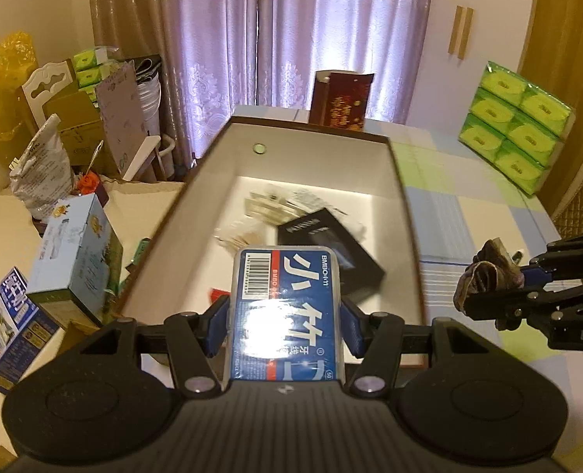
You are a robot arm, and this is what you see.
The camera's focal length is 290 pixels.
Is the surface at (352,205) or is the surface at (145,204) the farther one from the camera? surface at (145,204)
Compute the depth of the surface at (347,50) in camera coordinates. Give it in cm. Round it. Number only. 124
The surface at (240,6) is how far from the surface at (404,172) (cm)? Round it. Number only. 122
What's the camera-distance offset of the surface at (240,6) beyond the surface at (417,139) (cm)? Round it. Number only. 42
Say how far the surface at (352,205) is from the surface at (272,21). Give it in cm. Round it. Number only. 122
How far from the camera would you say the surface at (272,21) is (cm)? Round it. Number only. 114
